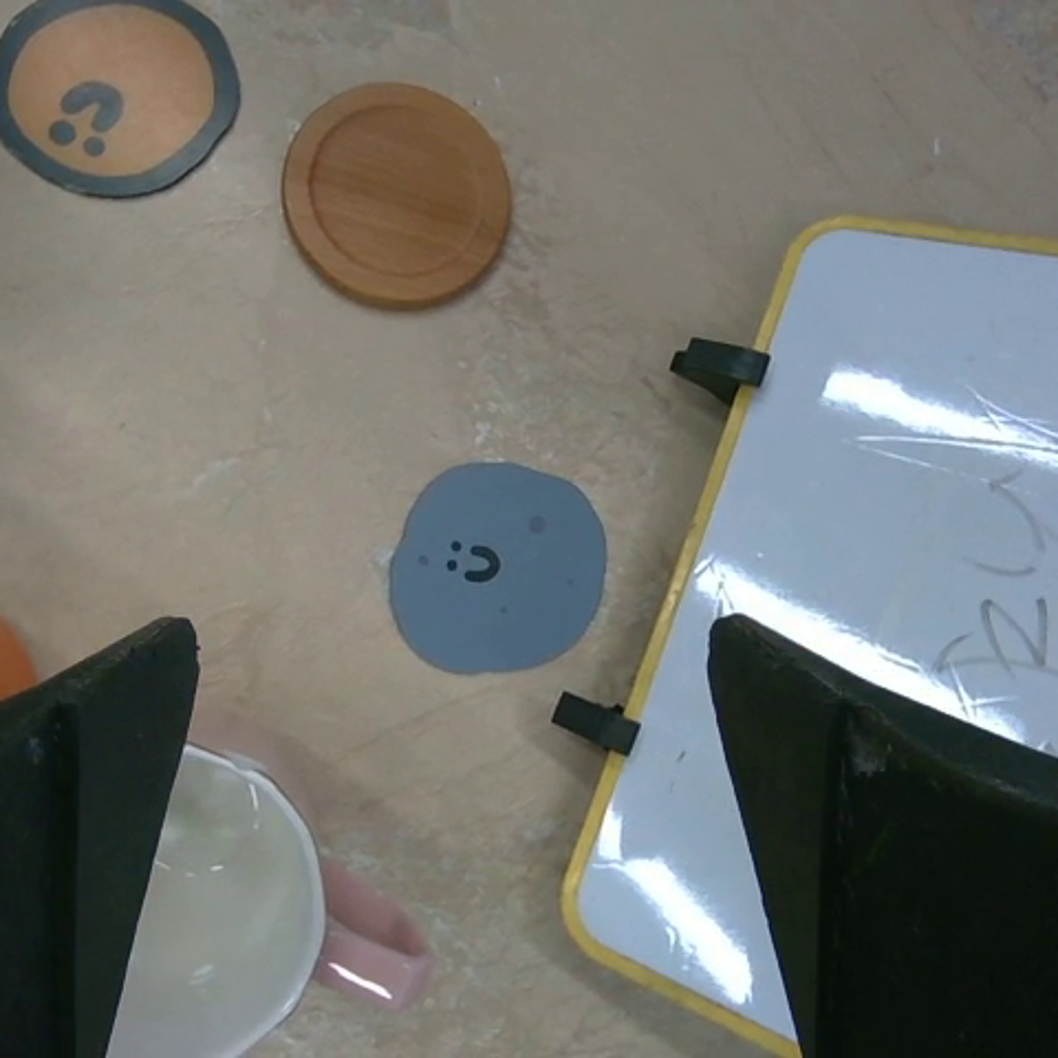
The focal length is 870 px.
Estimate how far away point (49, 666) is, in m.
0.310
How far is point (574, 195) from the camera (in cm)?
35.9
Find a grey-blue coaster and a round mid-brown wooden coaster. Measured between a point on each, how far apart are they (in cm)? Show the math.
Grey-blue coaster: at (499, 556), depth ~ 34.2 cm
Round mid-brown wooden coaster: at (395, 188), depth ~ 34.0 cm
Gap across the image ~ 15.0 cm
Depth gap = 34.2 - 34.0 = 0.2 cm
Distance = sqrt(gap across the image**2 + depth gap**2) = sqrt(15.0**2 + 0.2**2) = 15.0 cm
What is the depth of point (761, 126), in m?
0.377
